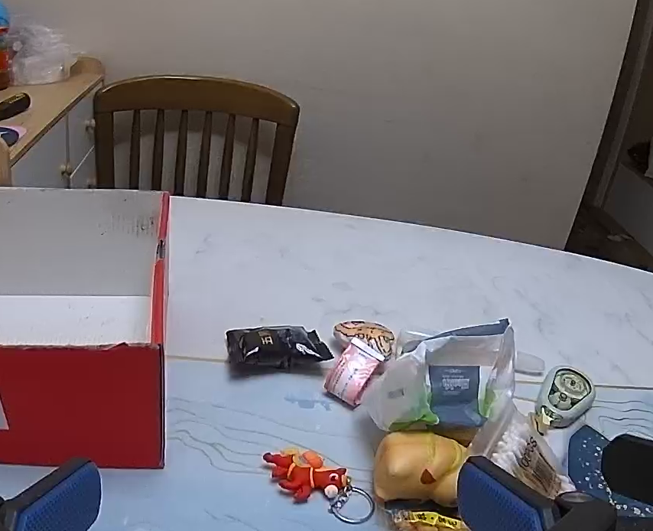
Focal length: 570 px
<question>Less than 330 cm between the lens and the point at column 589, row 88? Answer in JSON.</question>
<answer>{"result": true}</answer>
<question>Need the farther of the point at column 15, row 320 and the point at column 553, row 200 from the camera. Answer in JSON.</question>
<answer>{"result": "point at column 553, row 200"}</answer>
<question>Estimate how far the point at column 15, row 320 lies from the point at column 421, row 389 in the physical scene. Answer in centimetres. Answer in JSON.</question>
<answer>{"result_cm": 35.0}</answer>
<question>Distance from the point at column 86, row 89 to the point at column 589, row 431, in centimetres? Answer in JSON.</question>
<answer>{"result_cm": 107.4}</answer>
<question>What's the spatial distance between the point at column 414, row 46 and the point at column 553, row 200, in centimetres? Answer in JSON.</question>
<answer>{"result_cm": 59.1}</answer>
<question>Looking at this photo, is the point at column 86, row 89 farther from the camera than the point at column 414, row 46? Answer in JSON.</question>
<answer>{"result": false}</answer>
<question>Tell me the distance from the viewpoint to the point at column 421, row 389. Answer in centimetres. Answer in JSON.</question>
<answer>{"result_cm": 35.4}</answer>
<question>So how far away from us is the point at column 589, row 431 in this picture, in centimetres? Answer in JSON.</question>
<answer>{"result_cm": 45.9}</answer>
